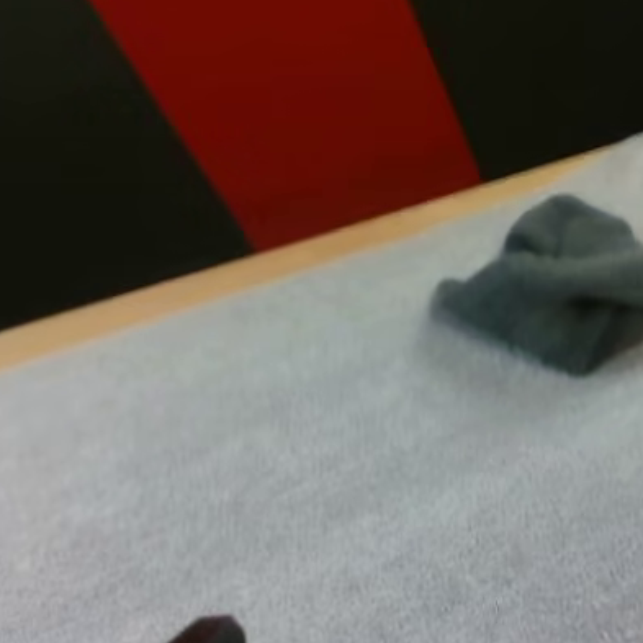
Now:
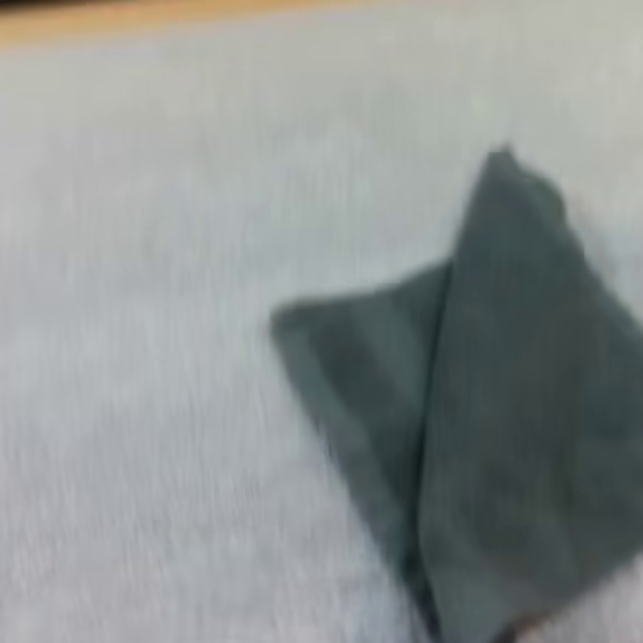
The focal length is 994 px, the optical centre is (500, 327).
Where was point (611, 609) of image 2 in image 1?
out of view
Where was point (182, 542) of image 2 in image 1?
out of view
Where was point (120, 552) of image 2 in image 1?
out of view
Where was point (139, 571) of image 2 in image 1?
out of view
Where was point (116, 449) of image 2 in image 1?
out of view
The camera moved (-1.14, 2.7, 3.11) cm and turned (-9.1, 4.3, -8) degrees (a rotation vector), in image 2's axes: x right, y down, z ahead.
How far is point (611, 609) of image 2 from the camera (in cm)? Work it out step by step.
Match in image 1: out of view, so can't triangulate
Estimated depth ≈ 41.1 cm
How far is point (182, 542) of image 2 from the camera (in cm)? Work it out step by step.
Match in image 1: out of view, so can't triangulate
Estimated depth ≈ 40.4 cm
